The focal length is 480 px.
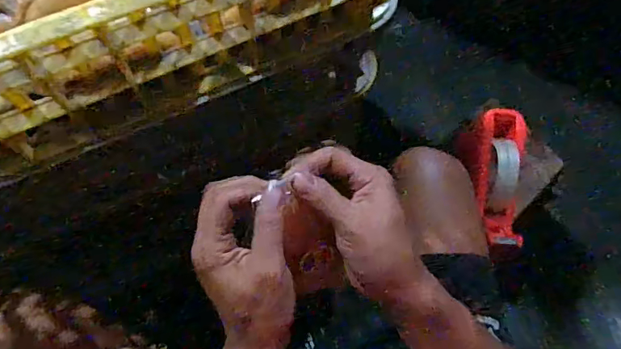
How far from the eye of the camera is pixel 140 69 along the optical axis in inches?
13.92

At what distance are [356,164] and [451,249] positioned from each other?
10.49 inches

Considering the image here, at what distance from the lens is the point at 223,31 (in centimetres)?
36.6

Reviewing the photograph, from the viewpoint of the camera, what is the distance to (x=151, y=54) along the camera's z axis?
0.350 m

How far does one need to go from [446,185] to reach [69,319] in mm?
429

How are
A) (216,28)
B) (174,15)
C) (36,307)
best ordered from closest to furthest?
(174,15)
(216,28)
(36,307)

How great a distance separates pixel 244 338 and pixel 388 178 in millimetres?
153

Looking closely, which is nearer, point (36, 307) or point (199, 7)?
point (199, 7)

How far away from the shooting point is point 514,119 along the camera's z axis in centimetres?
64.7

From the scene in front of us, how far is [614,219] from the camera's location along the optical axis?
554mm

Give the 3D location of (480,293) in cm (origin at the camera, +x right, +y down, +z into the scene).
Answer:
(19.7, 13.7, 55.3)

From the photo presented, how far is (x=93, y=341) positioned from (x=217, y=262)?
19.1 centimetres

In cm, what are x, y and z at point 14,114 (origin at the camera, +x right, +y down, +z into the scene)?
(-20.9, -4.2, 33.7)

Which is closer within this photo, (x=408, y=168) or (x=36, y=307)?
(x=36, y=307)

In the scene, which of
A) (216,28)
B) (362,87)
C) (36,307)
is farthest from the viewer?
(362,87)

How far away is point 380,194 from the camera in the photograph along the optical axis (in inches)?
13.77

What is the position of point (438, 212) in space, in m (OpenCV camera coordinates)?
(0.154, 0.045, 0.578)

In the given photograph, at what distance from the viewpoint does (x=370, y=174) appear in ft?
1.163

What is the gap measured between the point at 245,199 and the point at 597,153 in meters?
0.443

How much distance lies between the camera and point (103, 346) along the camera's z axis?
0.436 m

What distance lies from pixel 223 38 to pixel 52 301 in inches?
10.60

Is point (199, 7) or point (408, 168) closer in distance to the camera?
point (199, 7)

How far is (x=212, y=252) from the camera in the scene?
32.5 cm
